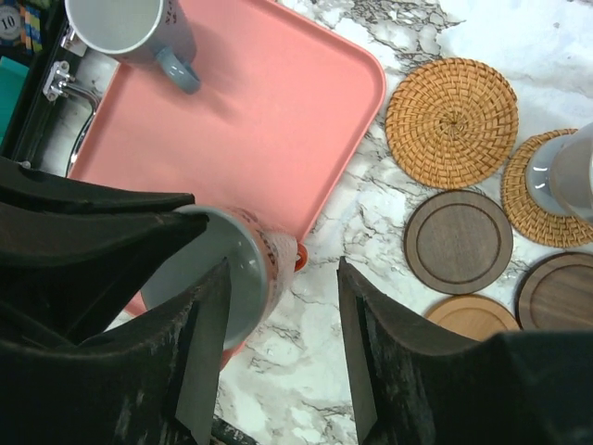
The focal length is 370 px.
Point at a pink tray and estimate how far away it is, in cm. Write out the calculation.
Position in the image: (264, 141)
Edge pixels: (120, 67), (345, 165)
Apparent size = √((345 - 120)² + (165 - 67)²) = 245 px
True size ≈ 22.1 cm
Depth = focal length · true size / apparent size = 370 · 22.1 / 245 = 33.4 cm
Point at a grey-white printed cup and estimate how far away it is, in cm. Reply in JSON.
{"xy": [134, 31], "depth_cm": 30.2}
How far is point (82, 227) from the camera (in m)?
0.12
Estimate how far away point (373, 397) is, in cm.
8.3
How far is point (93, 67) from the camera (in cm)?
33.7
